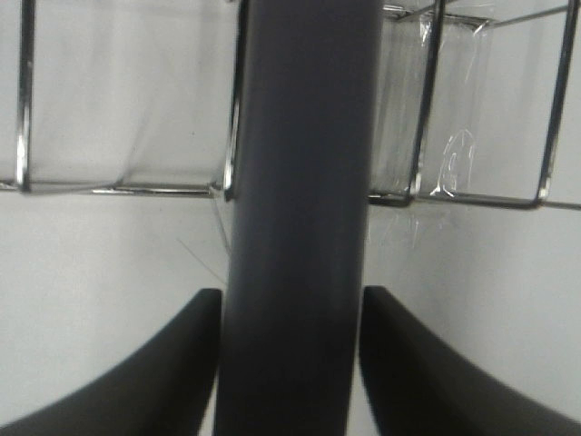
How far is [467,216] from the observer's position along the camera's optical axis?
212mm

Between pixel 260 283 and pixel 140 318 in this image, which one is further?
pixel 140 318

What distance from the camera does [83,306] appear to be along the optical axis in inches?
7.34

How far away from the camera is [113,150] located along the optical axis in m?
0.181

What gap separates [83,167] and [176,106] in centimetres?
4.4

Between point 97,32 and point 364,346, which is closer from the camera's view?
point 364,346

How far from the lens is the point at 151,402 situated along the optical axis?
68mm

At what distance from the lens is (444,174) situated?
0.207 meters

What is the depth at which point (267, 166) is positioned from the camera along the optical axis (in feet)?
0.297

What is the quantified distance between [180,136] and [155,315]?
0.249ft

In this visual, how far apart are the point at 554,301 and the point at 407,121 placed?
11.8cm

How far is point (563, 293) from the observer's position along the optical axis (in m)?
0.227

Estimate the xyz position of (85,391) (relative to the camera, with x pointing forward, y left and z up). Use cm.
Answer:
(7.1, 3.2, -2.9)

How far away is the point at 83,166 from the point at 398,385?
14.9 cm

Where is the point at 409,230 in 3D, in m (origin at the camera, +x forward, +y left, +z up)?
(0.208, -0.055, -0.013)

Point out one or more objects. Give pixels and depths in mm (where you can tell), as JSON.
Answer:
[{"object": "chrome wire rack", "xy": [117, 190]}, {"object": "grey brush handle", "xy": [299, 183], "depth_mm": 90}]

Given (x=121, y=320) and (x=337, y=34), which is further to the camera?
(x=121, y=320)

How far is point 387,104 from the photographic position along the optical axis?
19.9cm
